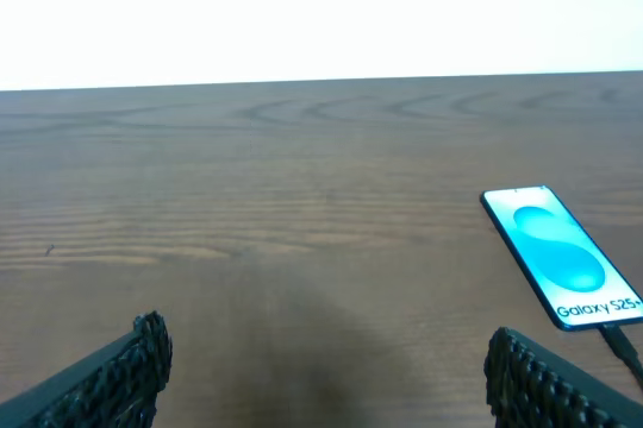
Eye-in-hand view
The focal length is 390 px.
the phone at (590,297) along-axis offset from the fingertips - 0.173 m
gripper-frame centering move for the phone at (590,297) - right: 0.207 m and down: 0.121 m
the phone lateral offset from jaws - right: 0.207 m
